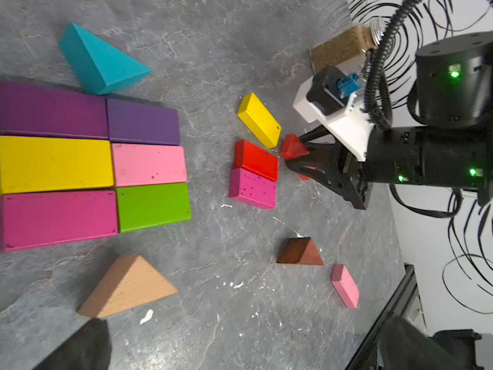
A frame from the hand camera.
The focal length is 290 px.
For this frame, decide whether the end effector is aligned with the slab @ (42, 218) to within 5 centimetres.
No.
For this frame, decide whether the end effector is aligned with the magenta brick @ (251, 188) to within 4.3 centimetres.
No.
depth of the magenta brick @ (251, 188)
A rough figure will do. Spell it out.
Thirty-one centimetres.
